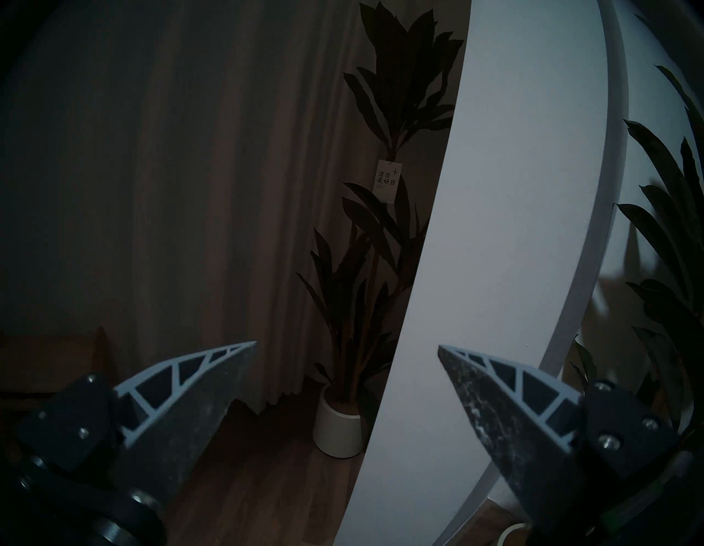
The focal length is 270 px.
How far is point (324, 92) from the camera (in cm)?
90.9
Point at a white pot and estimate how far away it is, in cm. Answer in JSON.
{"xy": [338, 431], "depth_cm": 91.7}
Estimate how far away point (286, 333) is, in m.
1.12
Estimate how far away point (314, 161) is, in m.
0.97
